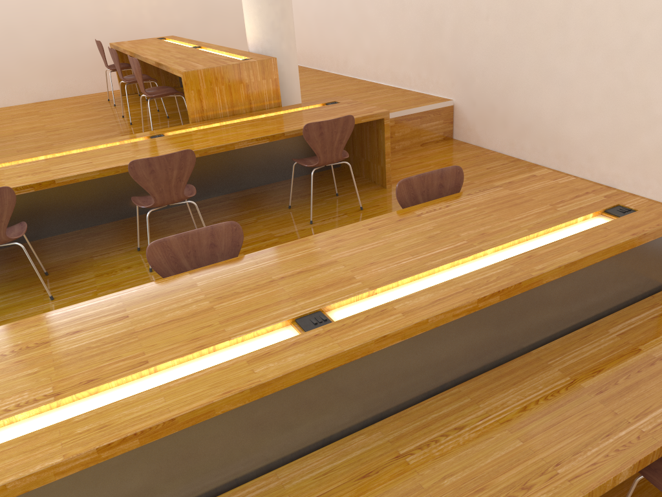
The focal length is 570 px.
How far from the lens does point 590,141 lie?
4.26 metres

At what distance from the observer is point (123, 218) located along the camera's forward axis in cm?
432

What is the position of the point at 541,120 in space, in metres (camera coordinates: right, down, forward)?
(1.69, -1.03, 4.61)

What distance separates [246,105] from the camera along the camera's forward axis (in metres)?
4.52

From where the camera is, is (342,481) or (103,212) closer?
(342,481)

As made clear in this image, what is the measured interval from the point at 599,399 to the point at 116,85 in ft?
23.4

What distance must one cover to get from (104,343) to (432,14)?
15.6 ft

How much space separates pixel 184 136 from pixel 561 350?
9.52ft

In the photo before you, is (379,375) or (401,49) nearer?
(379,375)

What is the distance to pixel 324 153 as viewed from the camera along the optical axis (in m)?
3.86

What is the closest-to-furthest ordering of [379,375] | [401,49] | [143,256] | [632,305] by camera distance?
[379,375] < [632,305] < [143,256] < [401,49]

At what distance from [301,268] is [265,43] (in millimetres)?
3371

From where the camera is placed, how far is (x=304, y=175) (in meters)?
4.93

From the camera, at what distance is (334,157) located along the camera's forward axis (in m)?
3.92

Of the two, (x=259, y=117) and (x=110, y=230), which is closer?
(x=110, y=230)

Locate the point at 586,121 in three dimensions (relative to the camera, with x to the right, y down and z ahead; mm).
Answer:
(1890, -939, 4238)

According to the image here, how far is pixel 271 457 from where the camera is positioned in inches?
65.1

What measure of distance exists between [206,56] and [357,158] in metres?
1.56

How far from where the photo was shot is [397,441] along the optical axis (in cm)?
172

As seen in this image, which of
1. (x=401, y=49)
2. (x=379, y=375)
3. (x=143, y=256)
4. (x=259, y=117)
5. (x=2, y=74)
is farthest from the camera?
(x=2, y=74)

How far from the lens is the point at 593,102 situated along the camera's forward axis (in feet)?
13.6

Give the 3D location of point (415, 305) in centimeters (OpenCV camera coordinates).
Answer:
(27, 18, 181)

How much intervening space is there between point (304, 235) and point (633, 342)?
2.21 metres
